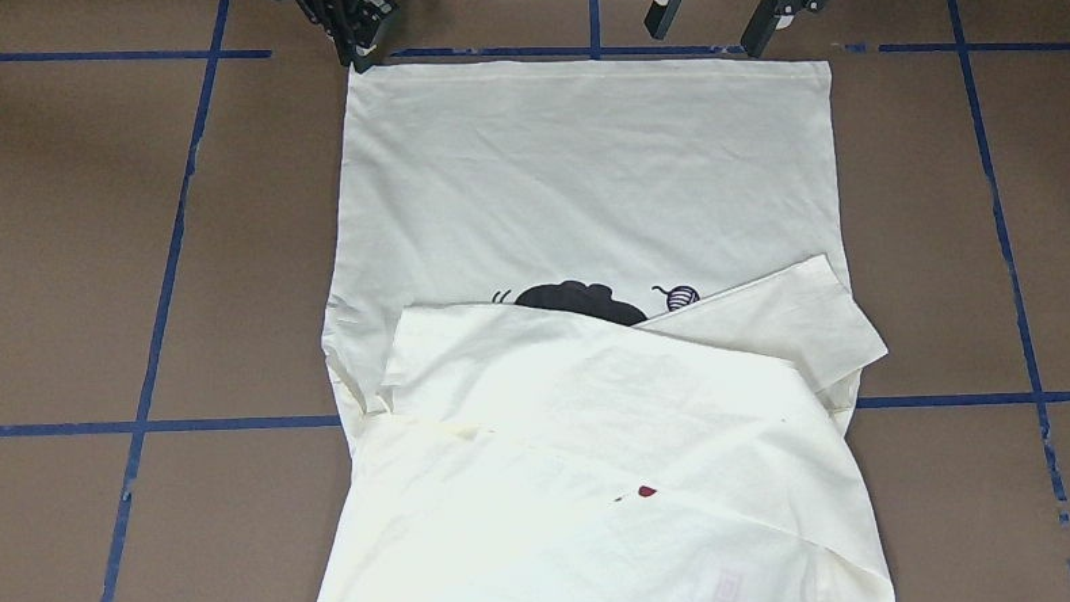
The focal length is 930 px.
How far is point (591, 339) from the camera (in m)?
0.85
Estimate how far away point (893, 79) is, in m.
1.01
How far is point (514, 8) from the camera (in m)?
1.02
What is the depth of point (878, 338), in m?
0.86
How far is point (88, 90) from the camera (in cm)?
95.3
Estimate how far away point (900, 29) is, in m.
1.03
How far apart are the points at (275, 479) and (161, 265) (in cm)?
24.5
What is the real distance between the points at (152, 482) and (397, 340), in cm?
23.0
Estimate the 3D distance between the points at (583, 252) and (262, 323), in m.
0.30
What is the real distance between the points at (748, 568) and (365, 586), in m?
0.31
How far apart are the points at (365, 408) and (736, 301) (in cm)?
34.7
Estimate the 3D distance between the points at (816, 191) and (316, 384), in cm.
50.8
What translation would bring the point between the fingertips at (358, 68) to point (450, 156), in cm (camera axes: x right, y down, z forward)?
9.9, 9.3, -2.0
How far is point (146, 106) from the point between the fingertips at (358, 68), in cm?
21.4
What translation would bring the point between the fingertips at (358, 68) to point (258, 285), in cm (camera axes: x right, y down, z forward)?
-6.6, 22.2, -8.4
